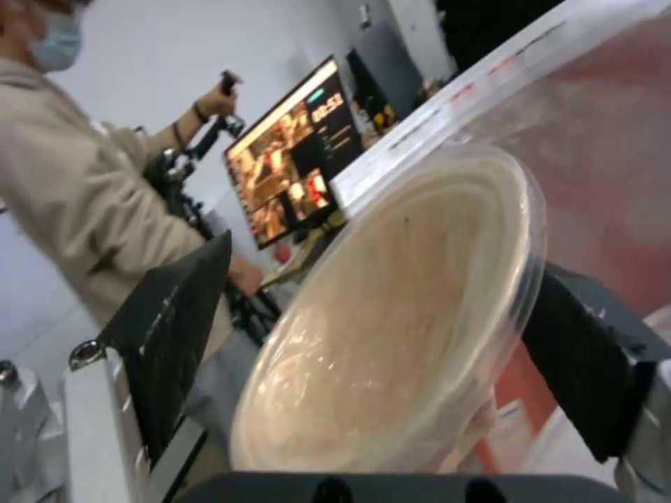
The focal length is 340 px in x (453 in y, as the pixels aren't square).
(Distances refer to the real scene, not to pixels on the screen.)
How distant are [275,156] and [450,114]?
1075 millimetres

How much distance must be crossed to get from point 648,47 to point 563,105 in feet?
0.18

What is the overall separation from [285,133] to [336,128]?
0.21 meters

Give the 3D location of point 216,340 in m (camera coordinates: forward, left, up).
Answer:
(0.960, 0.333, -0.187)

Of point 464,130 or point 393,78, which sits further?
point 393,78

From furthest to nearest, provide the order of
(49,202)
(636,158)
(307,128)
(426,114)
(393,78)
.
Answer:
1. (393,78)
2. (307,128)
3. (49,202)
4. (426,114)
5. (636,158)

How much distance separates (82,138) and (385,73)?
139.2 centimetres

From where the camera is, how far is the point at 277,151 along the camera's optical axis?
1.31 metres

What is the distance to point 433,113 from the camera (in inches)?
12.99

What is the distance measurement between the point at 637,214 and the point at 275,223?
1253 millimetres

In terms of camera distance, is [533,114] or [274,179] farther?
[274,179]

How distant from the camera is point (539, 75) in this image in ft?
0.90

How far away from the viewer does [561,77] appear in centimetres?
26.5

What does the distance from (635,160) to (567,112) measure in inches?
2.10

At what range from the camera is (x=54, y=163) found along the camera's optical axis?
0.65 metres

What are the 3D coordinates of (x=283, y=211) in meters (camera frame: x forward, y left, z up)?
(1.380, 0.207, 0.125)

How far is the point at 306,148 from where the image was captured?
4.122 ft

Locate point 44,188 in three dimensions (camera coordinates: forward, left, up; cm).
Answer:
(65.0, 56.0, 9.2)

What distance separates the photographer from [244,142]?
1.37 meters

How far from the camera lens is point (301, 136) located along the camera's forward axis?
4.107 ft

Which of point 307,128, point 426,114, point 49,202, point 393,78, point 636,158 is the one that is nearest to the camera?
point 636,158

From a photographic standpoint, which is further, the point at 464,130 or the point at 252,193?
the point at 252,193

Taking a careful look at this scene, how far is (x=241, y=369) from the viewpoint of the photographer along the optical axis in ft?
3.30
